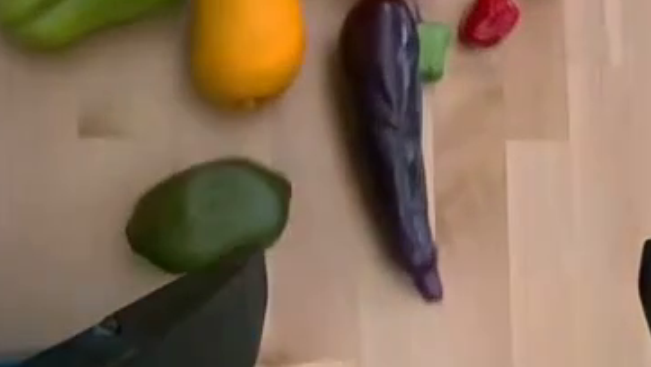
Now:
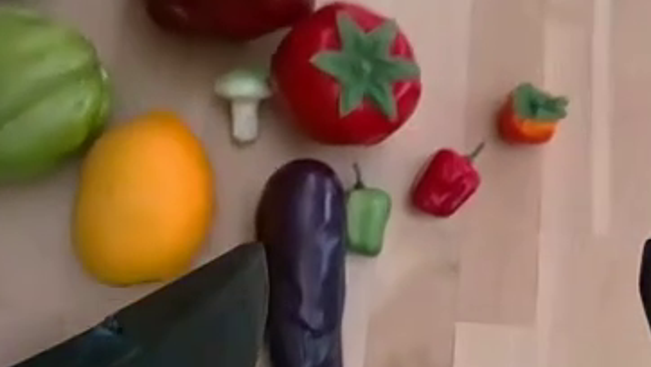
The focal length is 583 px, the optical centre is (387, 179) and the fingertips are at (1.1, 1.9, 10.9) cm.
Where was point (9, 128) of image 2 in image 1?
out of view
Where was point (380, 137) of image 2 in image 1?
out of view
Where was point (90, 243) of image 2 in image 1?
[211, 67]
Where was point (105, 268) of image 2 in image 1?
[231, 85]
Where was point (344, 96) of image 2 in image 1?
out of view
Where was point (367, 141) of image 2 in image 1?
out of view
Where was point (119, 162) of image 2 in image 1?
out of view
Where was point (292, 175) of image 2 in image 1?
[370, 6]
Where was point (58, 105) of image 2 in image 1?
out of view
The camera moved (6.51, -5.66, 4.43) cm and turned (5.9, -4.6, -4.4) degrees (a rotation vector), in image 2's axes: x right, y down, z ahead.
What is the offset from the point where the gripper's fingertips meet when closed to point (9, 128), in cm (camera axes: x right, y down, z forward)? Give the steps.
In image 1: out of view, so can't triangulate
Estimated depth ≈ 22.6 cm
Right of the camera = (x - centre x) × depth / focal length = (9 - 387) × 22.6 / 583 = -14.7 cm
Down from the camera = (y - centre y) × depth / focal length = (128 - 179) × 22.6 / 583 = -2.0 cm
Offset = (right, down, depth) - fingertips = (-14.7, -2.0, 22.6) - (1.1, 1.9, 10.9) = (-15.8, -3.9, 11.7) cm
Is that point where the fingertips would close? no
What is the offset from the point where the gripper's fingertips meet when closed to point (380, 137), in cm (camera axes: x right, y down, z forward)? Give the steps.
In image 1: out of view, so can't triangulate
Estimated depth ≈ 27.2 cm
Right of the camera = (x - centre x) × depth / focal length = (380 - 387) × 27.2 / 583 = -0.3 cm
Down from the camera = (y - centre y) × depth / focal length = (137 - 179) × 27.2 / 583 = -2.0 cm
Offset = (right, down, depth) - fingertips = (-0.3, -2.0, 27.2) - (1.1, 1.9, 10.9) = (-1.4, -3.9, 16.3) cm
Is that point where the fingertips would close? no
